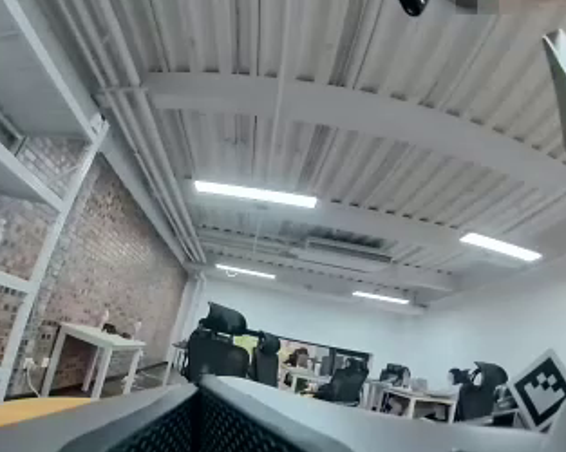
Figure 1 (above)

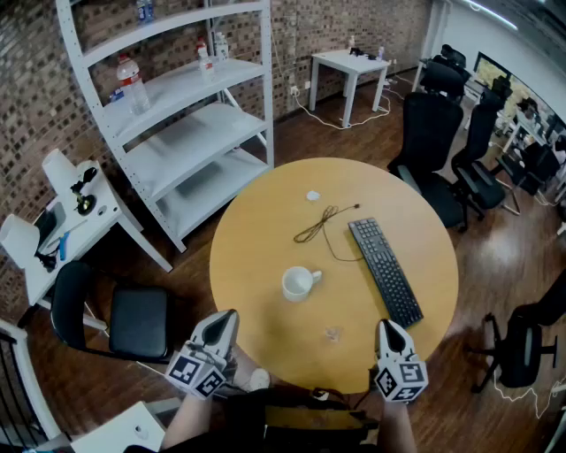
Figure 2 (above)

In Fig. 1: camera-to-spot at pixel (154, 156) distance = 246 centimeters.
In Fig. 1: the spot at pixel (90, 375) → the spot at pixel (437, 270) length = 528 centimeters.
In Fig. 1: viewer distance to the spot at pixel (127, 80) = 168 centimeters.
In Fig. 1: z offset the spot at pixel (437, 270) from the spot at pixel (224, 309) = 318 centimeters.
